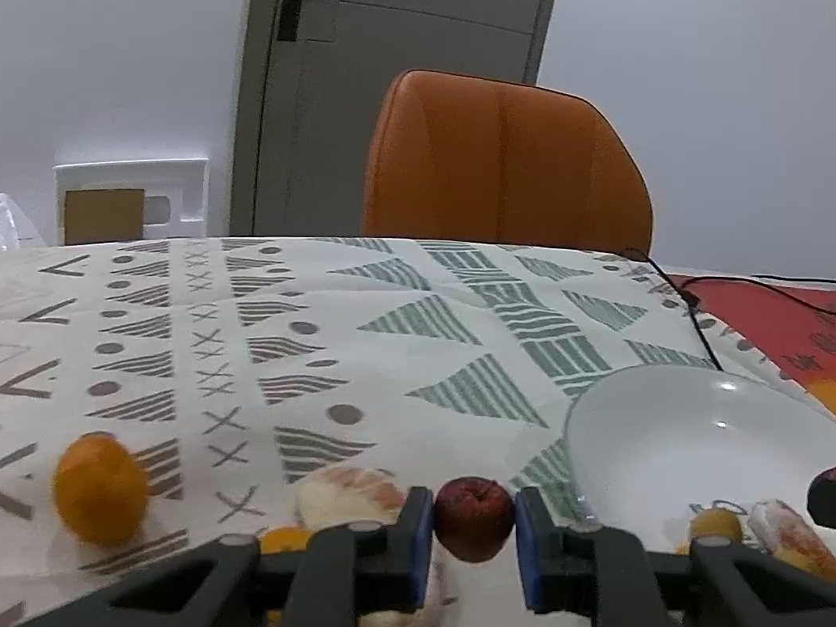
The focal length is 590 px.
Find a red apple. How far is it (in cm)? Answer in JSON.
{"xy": [472, 506], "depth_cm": 13.0}
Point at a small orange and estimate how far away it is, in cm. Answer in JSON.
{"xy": [98, 481], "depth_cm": 17.9}
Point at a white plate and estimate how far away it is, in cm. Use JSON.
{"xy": [660, 442], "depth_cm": 30.6}
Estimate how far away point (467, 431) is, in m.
0.302
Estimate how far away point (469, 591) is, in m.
0.215
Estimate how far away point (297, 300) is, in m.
0.388
